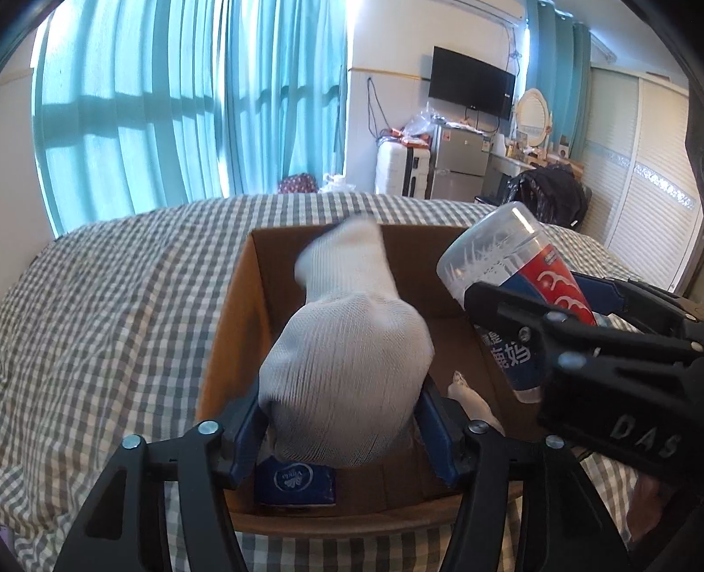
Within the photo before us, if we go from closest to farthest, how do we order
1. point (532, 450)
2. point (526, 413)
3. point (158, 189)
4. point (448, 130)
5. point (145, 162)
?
point (532, 450) → point (526, 413) → point (145, 162) → point (158, 189) → point (448, 130)

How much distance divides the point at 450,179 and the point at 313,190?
977 mm

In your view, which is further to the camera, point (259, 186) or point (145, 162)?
point (259, 186)

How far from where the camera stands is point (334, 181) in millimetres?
1458

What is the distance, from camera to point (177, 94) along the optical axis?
2.989ft

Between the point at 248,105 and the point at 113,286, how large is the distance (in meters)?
1.892

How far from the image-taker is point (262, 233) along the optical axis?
0.190 metres

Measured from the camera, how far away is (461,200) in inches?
68.68

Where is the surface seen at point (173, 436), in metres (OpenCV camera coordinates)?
(-0.143, 0.119, 0.164)

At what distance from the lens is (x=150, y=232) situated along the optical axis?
14.94 inches

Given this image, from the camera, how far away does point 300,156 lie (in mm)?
1957

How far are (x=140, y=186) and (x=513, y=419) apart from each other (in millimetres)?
1260

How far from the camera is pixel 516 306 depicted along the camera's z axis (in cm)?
8.1

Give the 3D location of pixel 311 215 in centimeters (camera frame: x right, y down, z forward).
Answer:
(-5.8, -10.4, 39.6)

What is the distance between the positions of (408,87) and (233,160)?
4.525 feet

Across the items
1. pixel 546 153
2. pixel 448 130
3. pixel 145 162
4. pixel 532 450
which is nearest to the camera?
pixel 532 450

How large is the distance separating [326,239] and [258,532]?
0.421ft

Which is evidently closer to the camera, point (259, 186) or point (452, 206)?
point (452, 206)

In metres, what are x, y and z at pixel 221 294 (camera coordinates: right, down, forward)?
(-0.141, 0.008, 0.278)

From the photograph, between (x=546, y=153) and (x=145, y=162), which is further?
(x=546, y=153)

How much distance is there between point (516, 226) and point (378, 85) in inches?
78.87

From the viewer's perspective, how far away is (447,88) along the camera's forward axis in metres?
1.519

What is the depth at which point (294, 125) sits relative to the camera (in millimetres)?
1788
